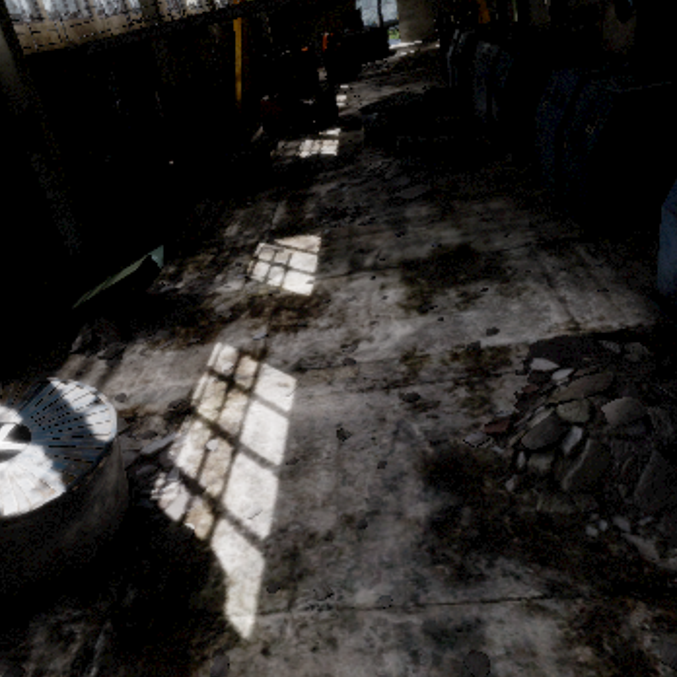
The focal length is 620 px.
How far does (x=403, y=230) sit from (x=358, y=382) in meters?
4.82

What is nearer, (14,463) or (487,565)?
(487,565)

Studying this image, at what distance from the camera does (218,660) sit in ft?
13.2

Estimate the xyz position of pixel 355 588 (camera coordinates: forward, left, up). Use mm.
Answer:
(4424, -98, -1799)

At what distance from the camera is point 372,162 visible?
1592 cm

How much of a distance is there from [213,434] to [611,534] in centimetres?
377

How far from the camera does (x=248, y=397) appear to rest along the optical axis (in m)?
6.97

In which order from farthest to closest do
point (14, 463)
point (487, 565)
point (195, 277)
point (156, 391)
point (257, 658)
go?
point (195, 277)
point (156, 391)
point (14, 463)
point (487, 565)
point (257, 658)

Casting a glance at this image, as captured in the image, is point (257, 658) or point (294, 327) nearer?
point (257, 658)

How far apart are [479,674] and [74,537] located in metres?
3.12

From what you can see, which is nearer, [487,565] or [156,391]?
[487,565]

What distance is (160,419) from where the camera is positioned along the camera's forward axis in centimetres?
687

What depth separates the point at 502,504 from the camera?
4948 millimetres

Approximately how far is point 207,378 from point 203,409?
0.70m

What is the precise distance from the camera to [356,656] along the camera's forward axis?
3946 millimetres

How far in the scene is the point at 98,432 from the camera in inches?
202

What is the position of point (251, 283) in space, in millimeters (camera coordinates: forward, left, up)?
(10100, 1461, 888)

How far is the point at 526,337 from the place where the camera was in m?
7.14

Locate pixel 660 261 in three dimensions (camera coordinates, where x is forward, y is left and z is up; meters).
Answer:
(7.27, -3.49, 0.83)

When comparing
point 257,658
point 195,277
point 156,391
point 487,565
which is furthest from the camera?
point 195,277

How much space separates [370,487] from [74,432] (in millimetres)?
2585

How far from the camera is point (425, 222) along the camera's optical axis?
1116cm

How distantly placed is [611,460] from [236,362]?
445cm
